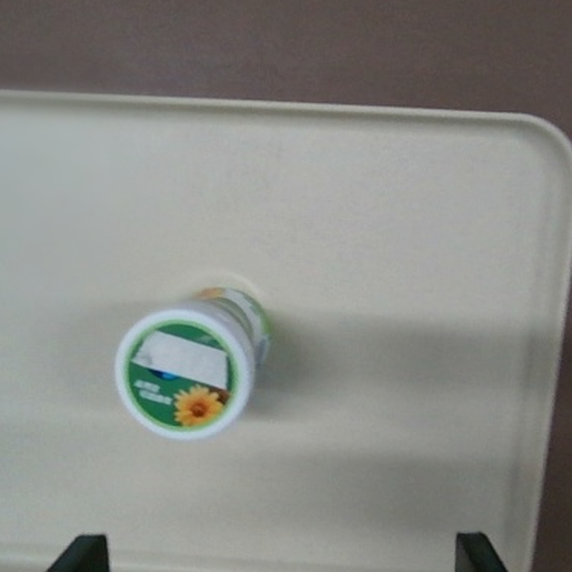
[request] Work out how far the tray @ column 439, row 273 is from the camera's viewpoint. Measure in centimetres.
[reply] around 30.7 centimetres
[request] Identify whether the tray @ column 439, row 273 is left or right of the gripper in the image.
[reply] right
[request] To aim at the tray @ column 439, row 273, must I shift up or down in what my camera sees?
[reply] up
